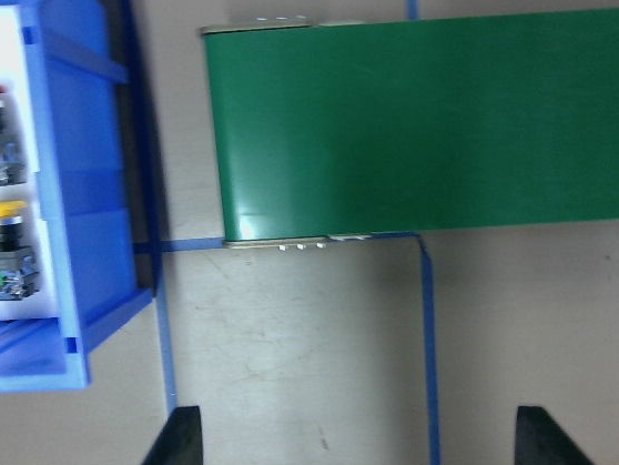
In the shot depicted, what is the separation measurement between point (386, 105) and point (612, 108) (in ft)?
0.544

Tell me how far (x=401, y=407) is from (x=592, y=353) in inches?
7.17

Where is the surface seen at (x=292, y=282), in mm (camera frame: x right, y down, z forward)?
(-15, 45, 464)

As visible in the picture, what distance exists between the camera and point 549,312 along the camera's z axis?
0.460m

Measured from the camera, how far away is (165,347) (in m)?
0.475

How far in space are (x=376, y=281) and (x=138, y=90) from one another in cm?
26.6

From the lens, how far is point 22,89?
418 mm

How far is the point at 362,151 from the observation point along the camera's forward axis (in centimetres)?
38.1

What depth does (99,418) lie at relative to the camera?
19.14 inches

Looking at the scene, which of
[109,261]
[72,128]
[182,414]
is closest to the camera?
[182,414]

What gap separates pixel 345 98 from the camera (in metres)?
0.376

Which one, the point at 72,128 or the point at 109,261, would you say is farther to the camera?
the point at 109,261

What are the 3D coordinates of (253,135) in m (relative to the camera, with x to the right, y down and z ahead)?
(-0.041, -0.071, 0.381)

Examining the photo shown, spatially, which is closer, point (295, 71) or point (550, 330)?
point (295, 71)

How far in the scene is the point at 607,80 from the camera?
36.9 cm

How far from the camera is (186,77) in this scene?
1.453 ft

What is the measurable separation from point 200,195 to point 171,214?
1.22 inches

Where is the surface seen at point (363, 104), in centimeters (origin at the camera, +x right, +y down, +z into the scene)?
(4.0, -9.4, 37.7)

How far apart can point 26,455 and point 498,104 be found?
0.522 metres

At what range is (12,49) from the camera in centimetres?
41.4

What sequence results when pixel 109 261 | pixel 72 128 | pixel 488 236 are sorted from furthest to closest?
pixel 488 236, pixel 109 261, pixel 72 128

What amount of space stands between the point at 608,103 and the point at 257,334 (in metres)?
0.341

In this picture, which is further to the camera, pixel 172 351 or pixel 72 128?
pixel 172 351
